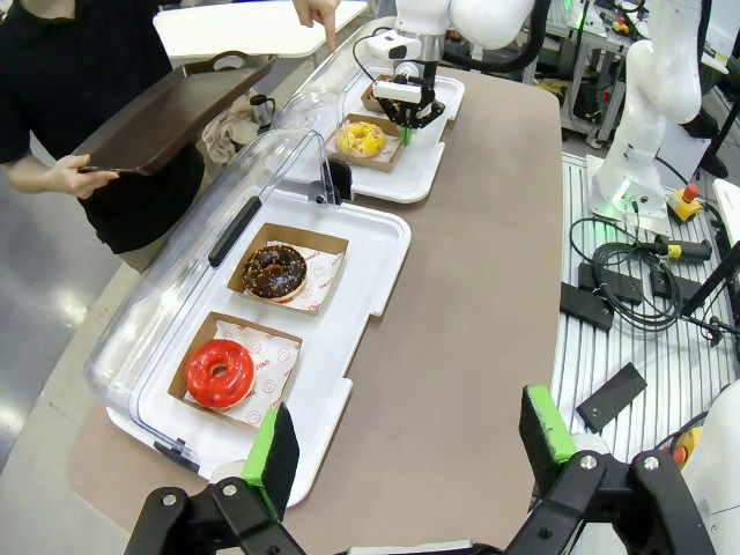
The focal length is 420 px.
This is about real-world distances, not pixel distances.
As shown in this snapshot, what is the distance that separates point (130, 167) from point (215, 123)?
1218mm

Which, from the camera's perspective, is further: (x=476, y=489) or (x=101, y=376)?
(x=476, y=489)

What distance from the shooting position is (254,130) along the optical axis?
1612 millimetres

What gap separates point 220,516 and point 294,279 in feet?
1.67

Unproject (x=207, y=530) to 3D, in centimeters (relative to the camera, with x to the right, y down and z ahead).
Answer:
(-4.1, 6.2, 8.8)

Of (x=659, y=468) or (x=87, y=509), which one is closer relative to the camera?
(x=659, y=468)

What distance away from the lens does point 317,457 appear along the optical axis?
1.486 ft

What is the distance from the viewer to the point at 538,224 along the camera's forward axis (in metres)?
0.68

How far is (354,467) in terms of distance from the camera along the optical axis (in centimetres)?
46.4

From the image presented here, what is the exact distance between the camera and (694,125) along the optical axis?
1.53 meters

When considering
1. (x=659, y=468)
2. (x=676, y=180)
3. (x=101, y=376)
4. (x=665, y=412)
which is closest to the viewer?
(x=659, y=468)

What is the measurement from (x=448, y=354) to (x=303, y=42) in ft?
3.59

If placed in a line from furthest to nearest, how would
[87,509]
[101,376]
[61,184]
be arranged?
[87,509] → [61,184] → [101,376]

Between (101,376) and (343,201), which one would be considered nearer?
(101,376)

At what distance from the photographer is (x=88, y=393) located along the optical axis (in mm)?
1413

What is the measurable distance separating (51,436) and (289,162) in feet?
5.41

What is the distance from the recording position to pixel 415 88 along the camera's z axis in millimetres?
582

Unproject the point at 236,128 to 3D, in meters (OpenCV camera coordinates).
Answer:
(-0.543, -0.634, 1.589)

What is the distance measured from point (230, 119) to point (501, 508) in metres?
1.68

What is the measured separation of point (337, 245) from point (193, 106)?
13.83 inches

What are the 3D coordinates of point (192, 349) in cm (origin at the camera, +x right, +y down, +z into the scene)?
(-23.9, 9.0, 53.1)

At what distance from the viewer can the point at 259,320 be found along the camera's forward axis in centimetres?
57.2

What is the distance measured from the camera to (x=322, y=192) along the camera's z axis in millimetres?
643
